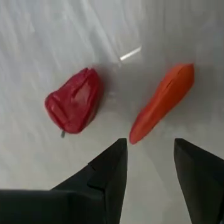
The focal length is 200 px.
On the wrist camera, does the arm need to shift up or down to be pointed dead at the thin orange carrot stick at column 162, row 102?

Up.

